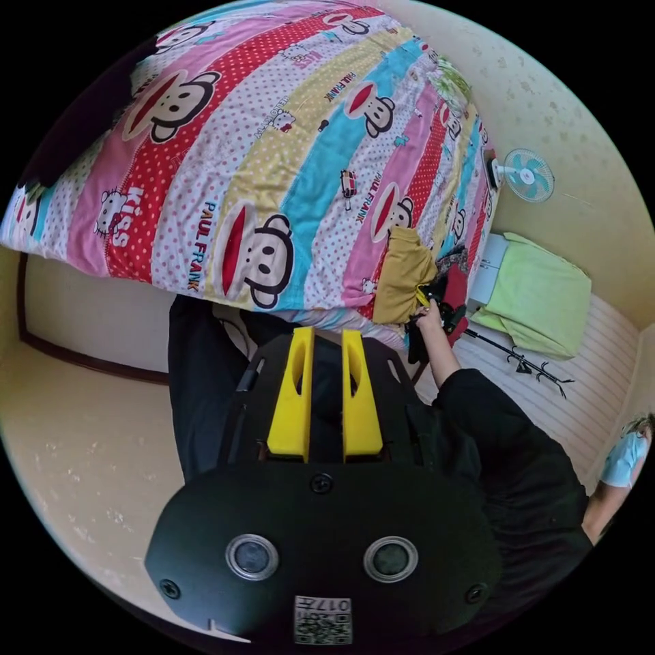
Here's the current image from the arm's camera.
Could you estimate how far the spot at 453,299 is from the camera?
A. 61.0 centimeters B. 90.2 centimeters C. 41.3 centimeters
A. 61.0 centimeters
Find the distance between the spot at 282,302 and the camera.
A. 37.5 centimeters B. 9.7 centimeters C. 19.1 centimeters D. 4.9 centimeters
A. 37.5 centimeters
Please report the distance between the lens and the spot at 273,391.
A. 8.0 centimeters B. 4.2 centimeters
A. 8.0 centimeters
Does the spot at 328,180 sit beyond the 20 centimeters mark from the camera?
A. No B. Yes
B. Yes
